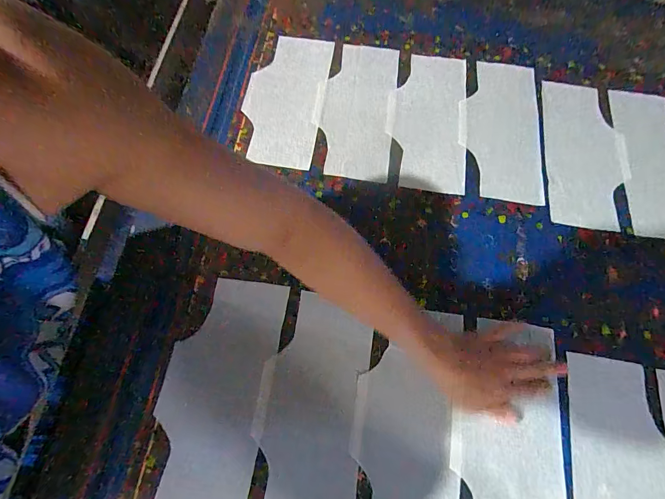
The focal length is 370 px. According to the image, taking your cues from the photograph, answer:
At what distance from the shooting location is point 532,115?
64.1 centimetres

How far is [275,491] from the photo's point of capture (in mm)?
431

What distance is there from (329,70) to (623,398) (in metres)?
0.668

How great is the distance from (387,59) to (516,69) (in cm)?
24.4

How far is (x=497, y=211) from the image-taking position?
0.575 m

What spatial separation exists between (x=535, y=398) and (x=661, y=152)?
1.599 feet

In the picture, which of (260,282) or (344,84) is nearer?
(260,282)

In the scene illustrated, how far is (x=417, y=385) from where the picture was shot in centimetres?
46.5

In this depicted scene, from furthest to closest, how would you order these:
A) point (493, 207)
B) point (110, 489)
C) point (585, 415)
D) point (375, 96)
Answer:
1. point (375, 96)
2. point (493, 207)
3. point (585, 415)
4. point (110, 489)

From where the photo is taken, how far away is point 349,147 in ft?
1.986

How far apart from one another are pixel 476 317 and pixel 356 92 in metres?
0.429

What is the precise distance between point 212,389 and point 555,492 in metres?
0.434

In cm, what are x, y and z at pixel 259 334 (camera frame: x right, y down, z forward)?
(-9.9, 11.5, 49.6)

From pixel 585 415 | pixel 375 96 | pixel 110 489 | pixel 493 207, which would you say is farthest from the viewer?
pixel 375 96

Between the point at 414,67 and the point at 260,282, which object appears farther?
the point at 414,67

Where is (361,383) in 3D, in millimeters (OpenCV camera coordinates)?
(38, 173, 473)

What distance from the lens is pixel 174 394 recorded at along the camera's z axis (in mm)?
461

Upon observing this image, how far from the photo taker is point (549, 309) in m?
0.511

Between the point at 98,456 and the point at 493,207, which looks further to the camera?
the point at 493,207

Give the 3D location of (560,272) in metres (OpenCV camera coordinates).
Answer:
(0.336, 0.034, 0.539)

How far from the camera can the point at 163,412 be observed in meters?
0.452

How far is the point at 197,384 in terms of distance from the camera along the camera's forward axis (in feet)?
1.540

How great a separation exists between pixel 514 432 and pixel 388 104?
20.85 inches
